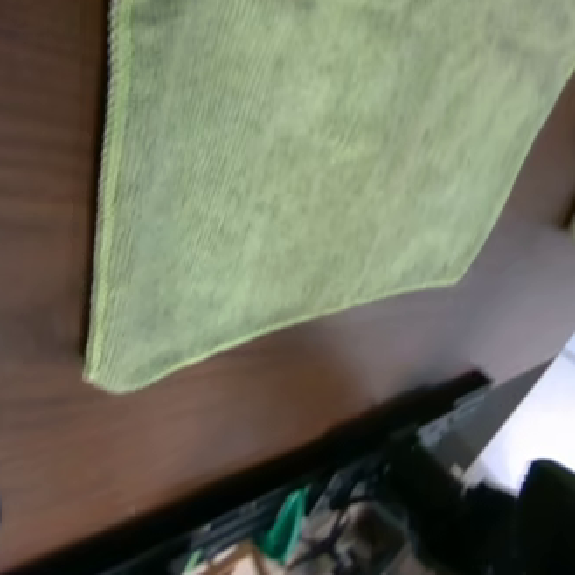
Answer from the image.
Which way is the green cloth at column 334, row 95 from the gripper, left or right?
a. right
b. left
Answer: a
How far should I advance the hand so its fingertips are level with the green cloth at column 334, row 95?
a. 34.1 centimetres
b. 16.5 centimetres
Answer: b
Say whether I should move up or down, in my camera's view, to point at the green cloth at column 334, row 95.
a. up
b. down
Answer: a
